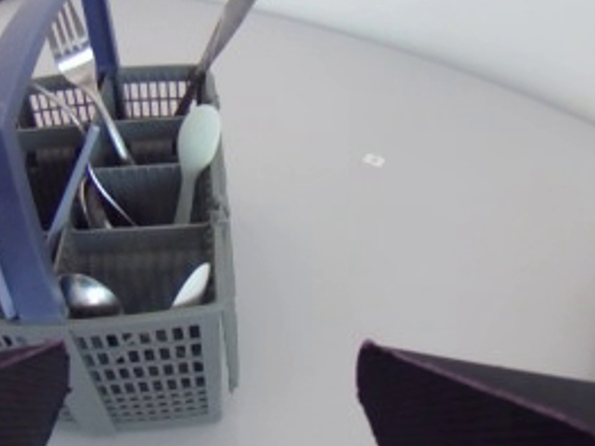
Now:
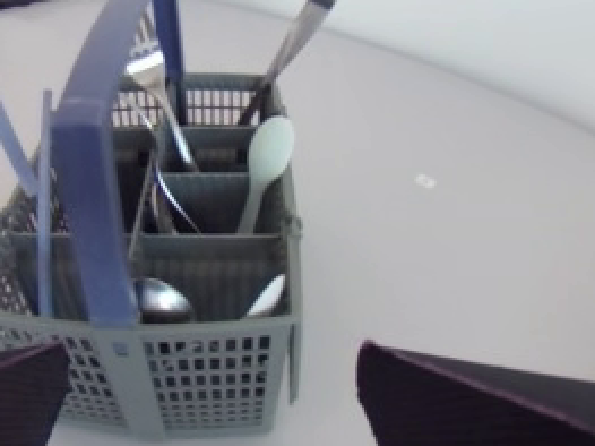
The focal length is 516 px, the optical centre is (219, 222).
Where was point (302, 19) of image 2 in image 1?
[231, 5]
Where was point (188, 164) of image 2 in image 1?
[124, 157]
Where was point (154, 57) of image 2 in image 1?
[85, 54]
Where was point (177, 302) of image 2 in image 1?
[104, 295]
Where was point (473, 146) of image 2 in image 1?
[423, 123]
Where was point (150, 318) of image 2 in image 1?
[79, 313]
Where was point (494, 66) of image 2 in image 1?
[443, 43]
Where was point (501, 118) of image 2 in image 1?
[451, 94]
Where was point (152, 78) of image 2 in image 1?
[84, 74]
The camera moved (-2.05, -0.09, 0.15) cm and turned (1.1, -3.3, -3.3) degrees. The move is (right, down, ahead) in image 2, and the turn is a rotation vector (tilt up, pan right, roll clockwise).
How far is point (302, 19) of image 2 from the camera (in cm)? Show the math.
Match in image 1: (231, 5)
Lens distortion: too large to triangulate
Depth by eye ≈ 31.4 cm
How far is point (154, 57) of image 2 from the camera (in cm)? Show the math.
Match in image 1: (85, 54)
Lens distortion: too large to triangulate
Depth by eye ≈ 31.1 cm
